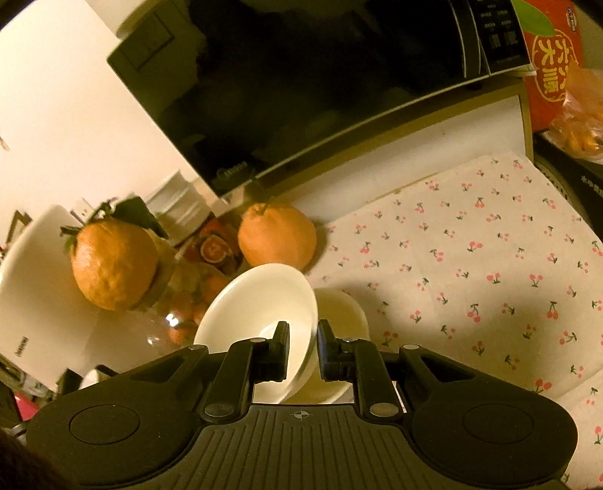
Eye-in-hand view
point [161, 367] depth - 0.073 m
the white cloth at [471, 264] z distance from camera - 0.238 m
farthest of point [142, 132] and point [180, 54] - point [142, 132]
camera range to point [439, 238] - 0.278 m
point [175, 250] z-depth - 0.328 m
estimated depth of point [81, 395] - 0.049 m
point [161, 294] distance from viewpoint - 0.275 m
